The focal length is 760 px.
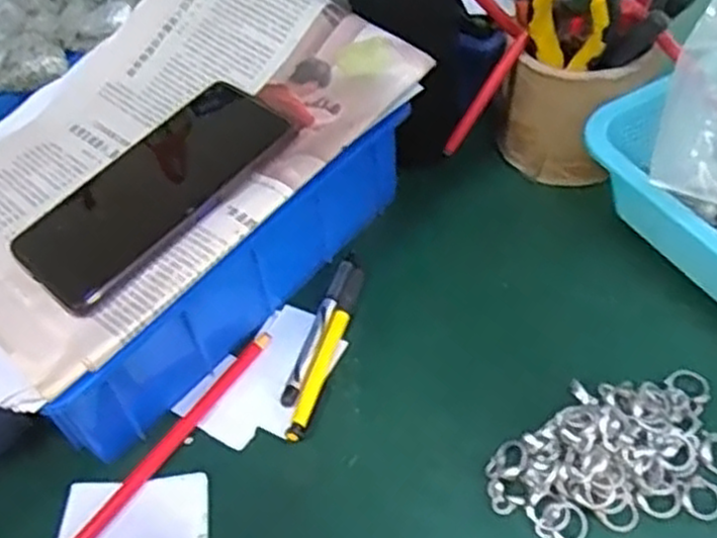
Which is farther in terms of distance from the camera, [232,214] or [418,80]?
[418,80]

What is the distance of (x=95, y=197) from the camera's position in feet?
1.443

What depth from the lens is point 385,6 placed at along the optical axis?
1.568 feet

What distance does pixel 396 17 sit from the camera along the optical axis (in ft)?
1.581

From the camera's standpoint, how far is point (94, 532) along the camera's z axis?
39.6 cm

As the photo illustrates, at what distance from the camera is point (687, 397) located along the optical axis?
415 mm

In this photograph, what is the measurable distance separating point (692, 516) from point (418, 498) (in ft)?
0.436

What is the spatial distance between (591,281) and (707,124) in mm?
111

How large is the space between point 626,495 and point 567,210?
8.46 inches

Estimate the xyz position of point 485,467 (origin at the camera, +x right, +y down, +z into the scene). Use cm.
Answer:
(6.6, 10.4, 40.1)

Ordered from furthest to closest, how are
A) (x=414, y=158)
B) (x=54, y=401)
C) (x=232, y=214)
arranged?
(x=414, y=158) > (x=232, y=214) > (x=54, y=401)

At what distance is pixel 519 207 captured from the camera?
534mm

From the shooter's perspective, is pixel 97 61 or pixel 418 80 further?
pixel 97 61

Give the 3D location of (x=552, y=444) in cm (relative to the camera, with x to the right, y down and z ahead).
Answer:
(9.7, 8.8, 38.8)

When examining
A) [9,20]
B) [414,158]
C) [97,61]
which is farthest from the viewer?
[9,20]

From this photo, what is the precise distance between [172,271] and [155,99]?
0.493 ft

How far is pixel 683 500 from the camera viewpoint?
1.259 ft

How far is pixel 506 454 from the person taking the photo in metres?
0.404

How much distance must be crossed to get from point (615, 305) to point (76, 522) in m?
0.331

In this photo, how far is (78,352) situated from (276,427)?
0.125 meters

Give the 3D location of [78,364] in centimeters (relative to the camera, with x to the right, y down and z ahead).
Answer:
(-13.6, 4.6, 36.0)

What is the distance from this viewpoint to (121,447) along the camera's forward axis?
16.97 inches

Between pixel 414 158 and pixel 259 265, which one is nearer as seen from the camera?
pixel 259 265
